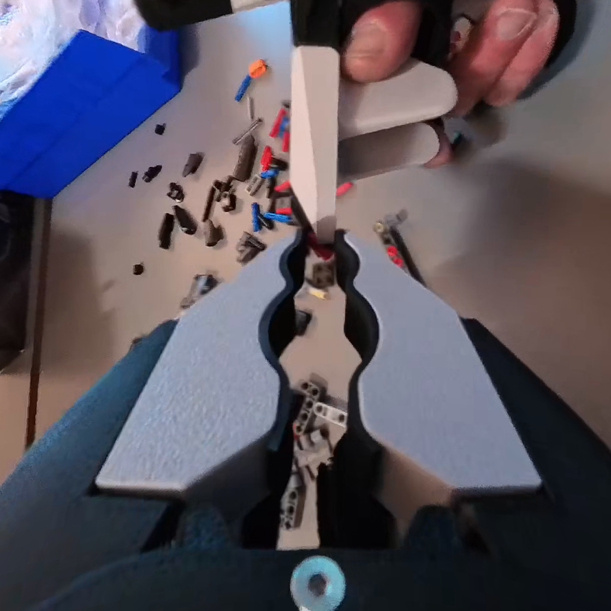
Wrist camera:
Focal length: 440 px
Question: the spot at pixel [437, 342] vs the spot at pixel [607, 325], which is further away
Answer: spot at pixel [607, 325]

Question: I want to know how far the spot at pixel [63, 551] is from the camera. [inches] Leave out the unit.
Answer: 2.3

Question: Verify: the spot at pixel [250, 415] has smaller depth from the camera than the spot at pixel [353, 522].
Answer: Yep

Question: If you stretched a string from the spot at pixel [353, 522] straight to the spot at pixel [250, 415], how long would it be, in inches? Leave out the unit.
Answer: 7.1

